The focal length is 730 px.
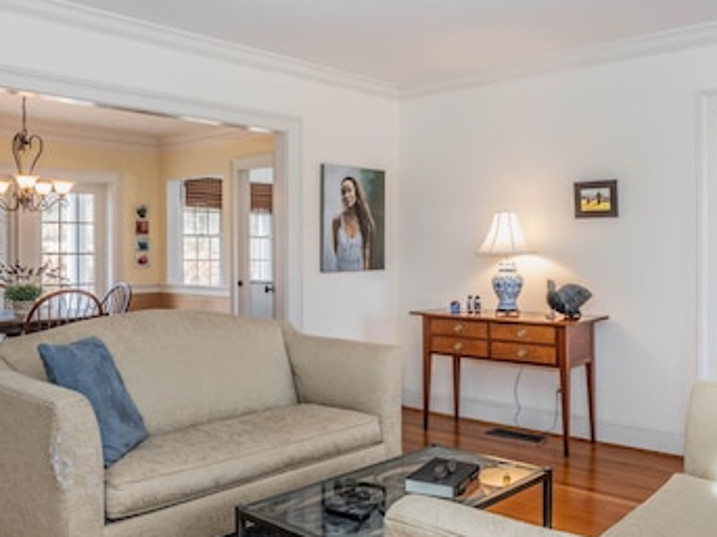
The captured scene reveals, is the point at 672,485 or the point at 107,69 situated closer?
the point at 672,485

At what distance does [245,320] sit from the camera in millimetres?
3608

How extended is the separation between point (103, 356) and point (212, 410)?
1.73ft

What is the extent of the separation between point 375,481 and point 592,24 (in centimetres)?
272

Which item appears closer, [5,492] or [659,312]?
[5,492]

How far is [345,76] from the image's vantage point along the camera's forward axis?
5.04 metres

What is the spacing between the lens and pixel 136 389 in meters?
3.04

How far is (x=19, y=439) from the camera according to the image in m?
2.46

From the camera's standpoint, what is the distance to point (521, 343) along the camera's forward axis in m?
4.22

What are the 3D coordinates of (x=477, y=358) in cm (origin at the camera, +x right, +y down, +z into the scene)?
(74, 56, 446)

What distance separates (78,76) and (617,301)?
315 cm

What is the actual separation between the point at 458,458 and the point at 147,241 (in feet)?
19.7

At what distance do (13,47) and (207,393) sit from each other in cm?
193

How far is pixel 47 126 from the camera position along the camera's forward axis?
731cm

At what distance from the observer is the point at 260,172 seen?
7405 millimetres

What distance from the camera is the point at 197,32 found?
4248 mm

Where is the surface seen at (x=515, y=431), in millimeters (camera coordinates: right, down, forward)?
(1007, 1049, 4559)

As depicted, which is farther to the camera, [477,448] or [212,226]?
[212,226]

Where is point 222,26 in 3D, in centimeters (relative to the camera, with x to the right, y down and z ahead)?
(-69, -128, 410)

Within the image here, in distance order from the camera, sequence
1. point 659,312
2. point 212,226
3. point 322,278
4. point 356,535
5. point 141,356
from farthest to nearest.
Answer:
point 212,226
point 322,278
point 659,312
point 141,356
point 356,535

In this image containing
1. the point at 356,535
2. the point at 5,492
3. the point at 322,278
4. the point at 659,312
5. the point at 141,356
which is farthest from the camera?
the point at 322,278

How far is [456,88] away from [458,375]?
6.43 feet

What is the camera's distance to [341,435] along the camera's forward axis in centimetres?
298
